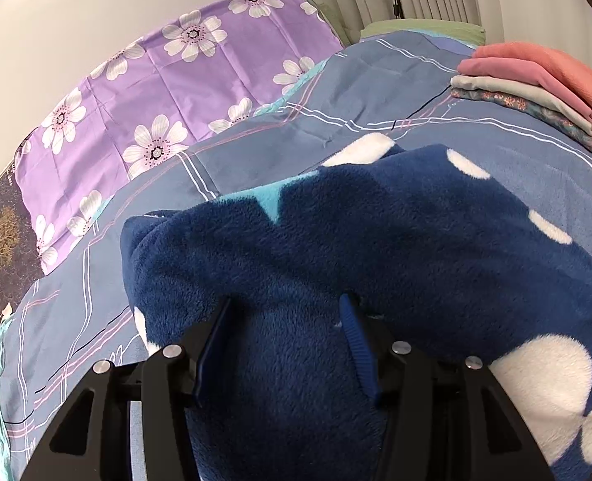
camera to pixel (342, 22) distance pls
Reply in plain English.
Answer: Roughly 90.7 cm.
How much farther from the camera is pixel (115, 335) than pixel (271, 446)? Reply in plain English.
Answer: The gap is 14.0 cm.
So how far away from us is the purple flowered cover at (146, 104) in this picture? Reply in plain English.
Answer: Roughly 65.4 cm.
Please report the distance between the lens and pixel (400, 201). Reply in plain English.
Answer: 11.9 cm, roughly.
what depth is pixel (180, 206) at
Reply in plain English.
Answer: That's 39.7 cm.
